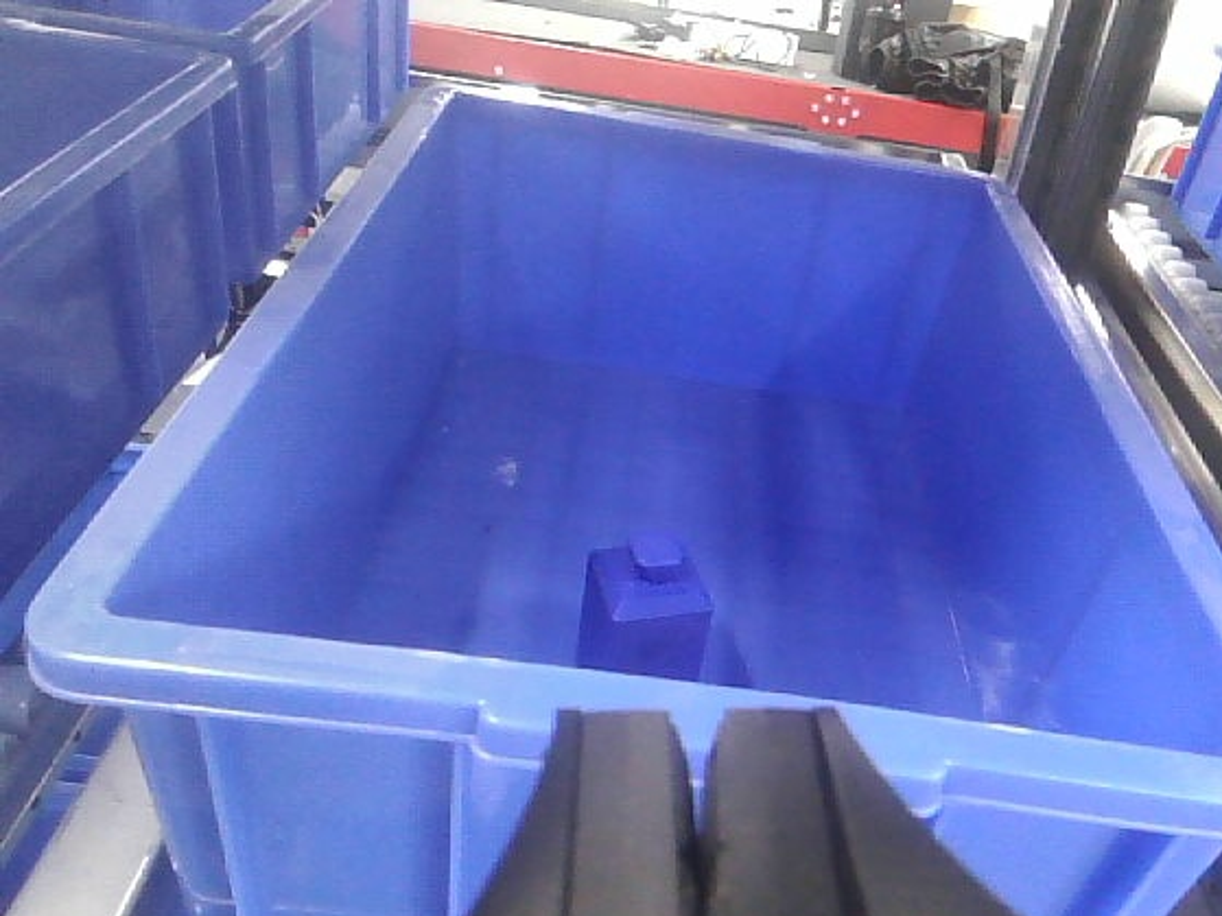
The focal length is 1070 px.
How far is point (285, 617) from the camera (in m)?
0.43
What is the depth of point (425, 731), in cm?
27.8
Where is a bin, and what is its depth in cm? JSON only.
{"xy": [285, 656], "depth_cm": 28.0}
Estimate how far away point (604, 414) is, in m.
0.69
